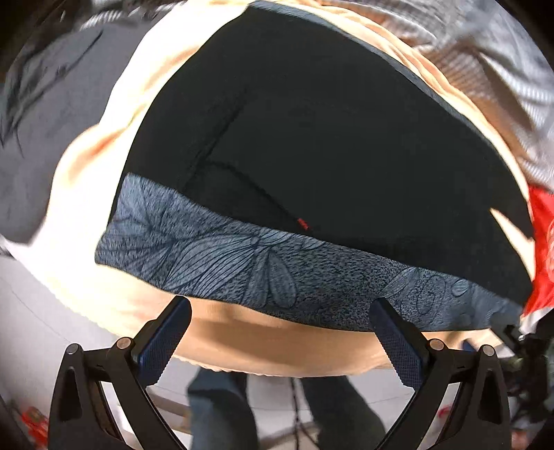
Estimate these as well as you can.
Q1. Which one is more in the foreground, the blue-grey patterned waistband near 262,270 or point 448,317?
[a] point 448,317 [b] the blue-grey patterned waistband near 262,270
A1. b

Q2. What's the distance to point 310,222 from the camera position?
[a] 0.156m [b] 0.245m
A2. a

Q3. How much distance lies between point 364,330 and point 373,352, point to point?
[a] 0.026m [b] 0.048m [c] 0.014m [d] 0.007m
A3. b

Q4. Point 310,222 from the blue-grey patterned waistband near 262,270, distance?
[a] 0.080m [b] 0.030m [c] 0.131m [d] 0.049m
A4. d

Q5. Judging by depth only, is point 364,330 nearer to the viewer than point 391,312?
[a] Yes [b] No
A5. b

Q6. What is the depth value of point 107,139?
[a] 0.089m [b] 0.132m [c] 0.288m [d] 0.195m
A6. b

Q7. What is the depth value of point 155,159?
[a] 0.062m [b] 0.030m [c] 0.128m
A7. c

